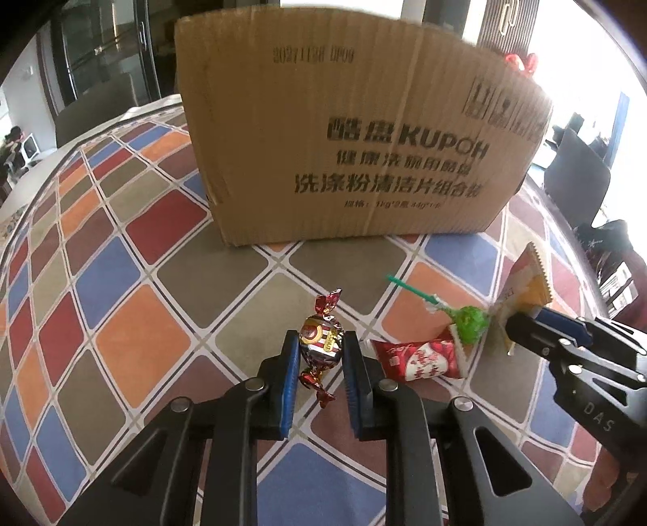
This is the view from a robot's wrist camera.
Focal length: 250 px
[request] Estimate the distance between the camera and point (200, 348). Give it in cm.
[reply] Approx. 13.6 centimeters.
[request] Determine whether point (438, 189) is positioned farther from the camera than point (235, 257). True or false?
[reply] False.
[request] What's the as-the-crow-flies distance from point (235, 257) to point (524, 325) in cm?
[reply] Approx. 19.6 centimeters.
[request] Say whether point (524, 325) is located less than 20 centimeters from the camera that shot this. True or false?
[reply] True.
[request] Range to point (426, 285) in cm?
[reply] Approx. 16.9 centimeters.
